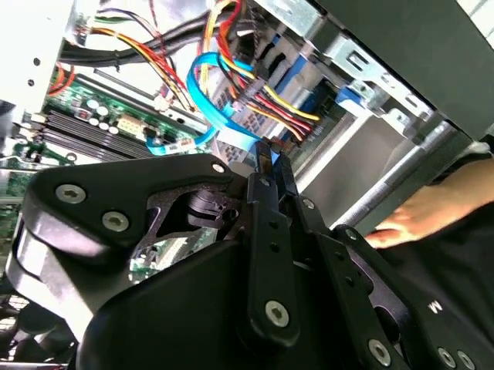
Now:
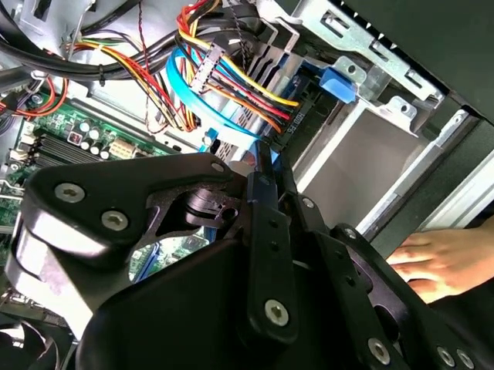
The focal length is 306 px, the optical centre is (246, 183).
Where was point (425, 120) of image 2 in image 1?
[415, 129]
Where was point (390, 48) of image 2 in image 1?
[397, 78]
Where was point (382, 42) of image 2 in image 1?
[391, 74]
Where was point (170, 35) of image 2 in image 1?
[186, 24]
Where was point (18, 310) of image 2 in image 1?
hidden
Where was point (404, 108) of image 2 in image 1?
[400, 117]
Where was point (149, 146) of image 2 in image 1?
[155, 120]
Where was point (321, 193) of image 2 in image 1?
hidden
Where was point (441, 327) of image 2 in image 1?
on the gripper
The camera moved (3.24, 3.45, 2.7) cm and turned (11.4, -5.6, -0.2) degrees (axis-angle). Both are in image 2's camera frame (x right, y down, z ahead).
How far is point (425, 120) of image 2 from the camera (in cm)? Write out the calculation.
Same point in image 1: (415, 129)
Lens distortion: small
With the camera's turn undone = (415, 129) rotated by (-11.4, 5.6, 0.2) degrees = (453, 190)
Parallax in y = 190 − 120 = 70 px
Pixels from centre = 190 − 183 = 7 px
Depth = (focal length × move down − pixels from centre × move ahead) ÷ parallax = (306 × 3.45 − 7 × 2.7) ÷ 70 = (1055.7 − 18.9) ÷ 70 = 1036.8 ÷ 70 = 14.8 cm
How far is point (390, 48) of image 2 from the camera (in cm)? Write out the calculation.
Same point in image 1: (397, 78)
Lens distortion: small
With the camera's turn undone = (397, 78) rotated by (-11.4, 5.6, 0.2) degrees = (428, 139)
Parallax in y = 139 − 48 = 91 px
Pixels from centre = 139 − 183 = -44 px
Depth = (focal length × move down − pixels from centre × move ahead) ÷ parallax = (306 × 3.45 − (-44) × 2.7) ÷ 91 = (1055.7 − (-118.8)) ÷ 91 = 1174.5 ÷ 91 = 12.9 cm
